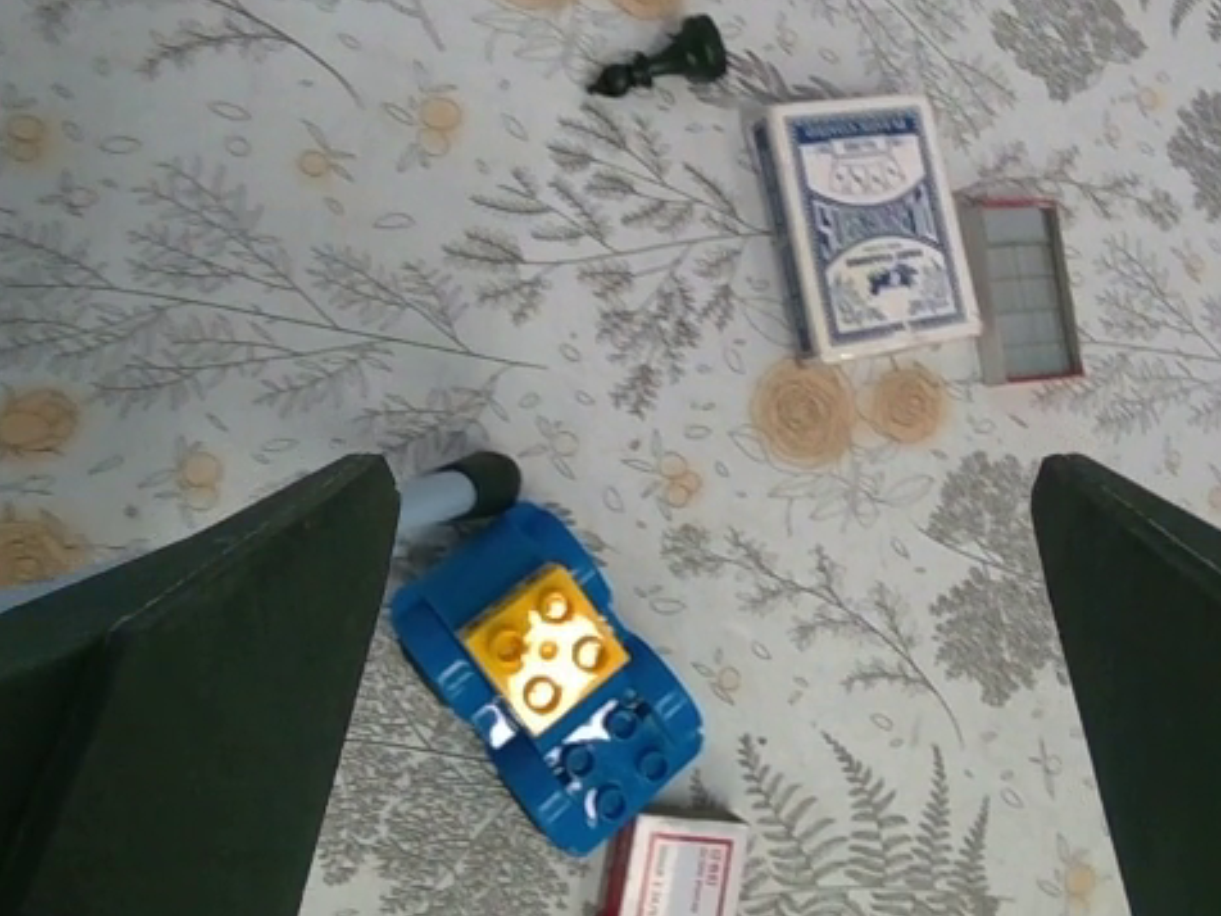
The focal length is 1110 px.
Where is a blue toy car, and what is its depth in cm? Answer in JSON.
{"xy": [545, 673], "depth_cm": 28.7}
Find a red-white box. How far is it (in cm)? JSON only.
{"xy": [673, 853], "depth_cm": 33.1}
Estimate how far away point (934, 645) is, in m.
0.390
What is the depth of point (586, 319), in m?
0.362
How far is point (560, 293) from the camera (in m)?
0.361
